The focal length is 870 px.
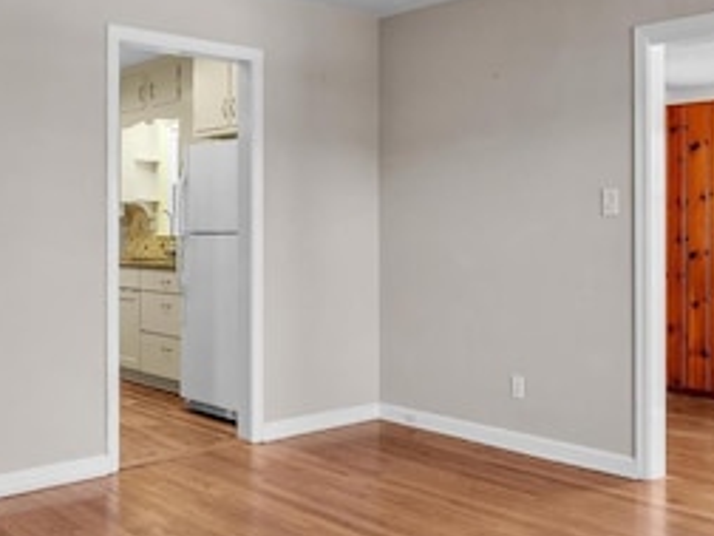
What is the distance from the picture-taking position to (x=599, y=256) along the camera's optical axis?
13.9 ft

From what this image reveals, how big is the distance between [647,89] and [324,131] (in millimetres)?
1928

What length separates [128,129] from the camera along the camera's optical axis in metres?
7.06

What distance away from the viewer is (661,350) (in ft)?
13.4

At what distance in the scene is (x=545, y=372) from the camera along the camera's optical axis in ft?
14.8

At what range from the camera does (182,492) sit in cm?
396

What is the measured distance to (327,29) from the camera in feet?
16.8

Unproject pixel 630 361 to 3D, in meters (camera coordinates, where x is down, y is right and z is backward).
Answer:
(0.44, 1.32, -4.11)

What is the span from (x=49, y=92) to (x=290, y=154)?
1432mm

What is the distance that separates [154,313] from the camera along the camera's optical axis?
6478mm

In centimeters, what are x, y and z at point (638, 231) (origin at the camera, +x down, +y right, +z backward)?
(-18, 135, -406)

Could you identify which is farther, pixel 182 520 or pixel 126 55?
pixel 126 55

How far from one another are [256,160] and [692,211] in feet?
11.6

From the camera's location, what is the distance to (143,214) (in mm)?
7169

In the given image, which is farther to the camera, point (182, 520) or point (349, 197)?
point (349, 197)

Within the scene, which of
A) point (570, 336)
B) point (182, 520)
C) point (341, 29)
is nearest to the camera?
point (182, 520)

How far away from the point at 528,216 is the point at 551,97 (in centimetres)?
63

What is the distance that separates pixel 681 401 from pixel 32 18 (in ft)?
16.3

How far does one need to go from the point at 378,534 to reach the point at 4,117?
239cm

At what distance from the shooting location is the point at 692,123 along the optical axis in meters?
6.44

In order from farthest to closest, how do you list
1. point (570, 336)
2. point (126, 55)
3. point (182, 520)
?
point (126, 55)
point (570, 336)
point (182, 520)

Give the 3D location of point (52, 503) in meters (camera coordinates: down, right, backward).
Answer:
(1.00, -1.29, -3.80)

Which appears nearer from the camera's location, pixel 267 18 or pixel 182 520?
pixel 182 520
